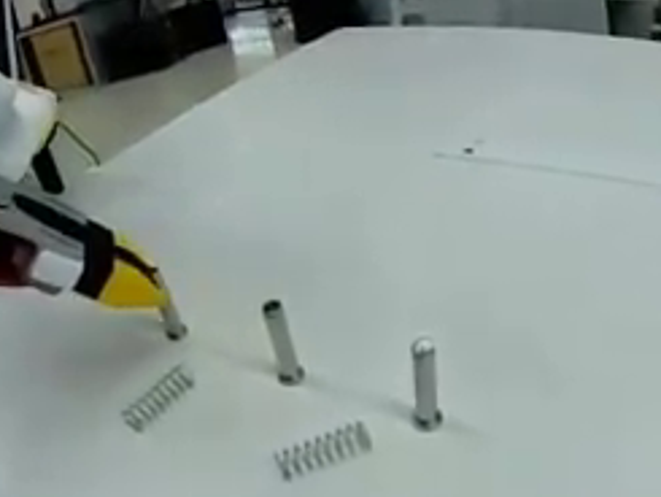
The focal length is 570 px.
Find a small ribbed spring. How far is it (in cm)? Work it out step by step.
Position in the image: (179, 379)
Opposite edges: (127, 425), (191, 371)
Size in the image = √((191 - 127)² + (425 - 371)²) = 84 px
Actual size ≈ 5.7 cm
Distance from the camera = focal length · actual size / size in the image = 570 · 5.7 / 84 = 38.7 cm
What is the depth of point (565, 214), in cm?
44.7
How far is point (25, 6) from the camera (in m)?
4.835
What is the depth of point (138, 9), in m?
4.559
